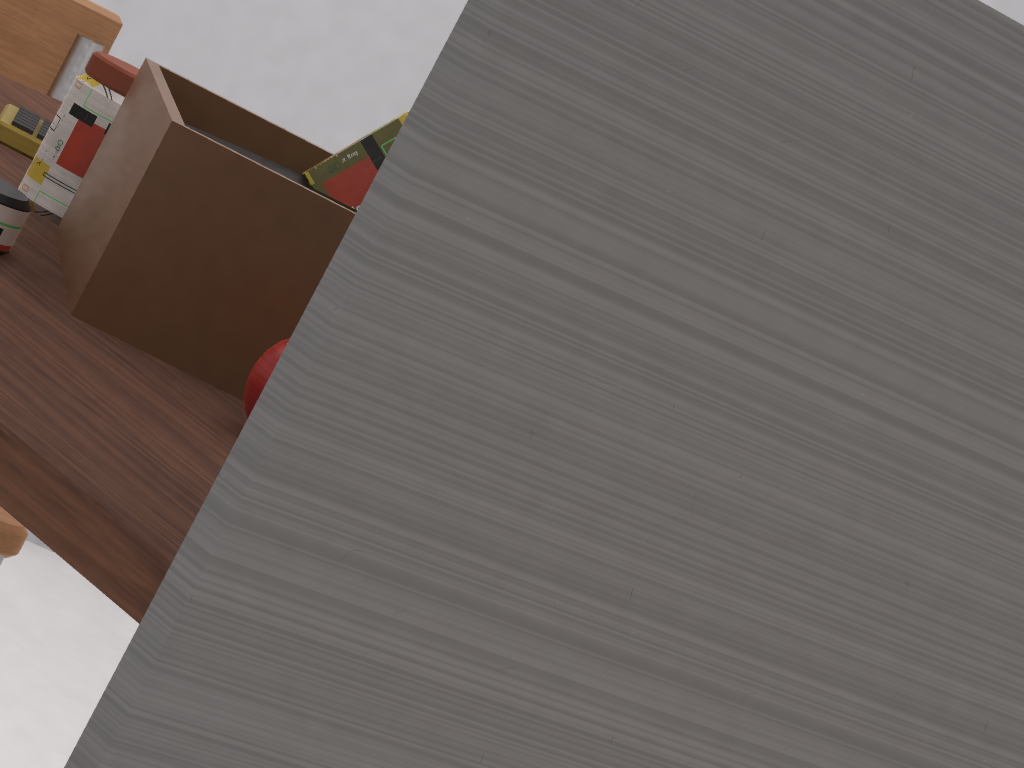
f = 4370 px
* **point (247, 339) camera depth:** 7.9 feet
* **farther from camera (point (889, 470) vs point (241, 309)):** point (241, 309)
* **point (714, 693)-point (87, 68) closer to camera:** point (714, 693)
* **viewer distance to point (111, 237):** 7.8 feet
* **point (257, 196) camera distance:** 7.8 feet
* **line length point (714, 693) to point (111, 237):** 1.7 feet
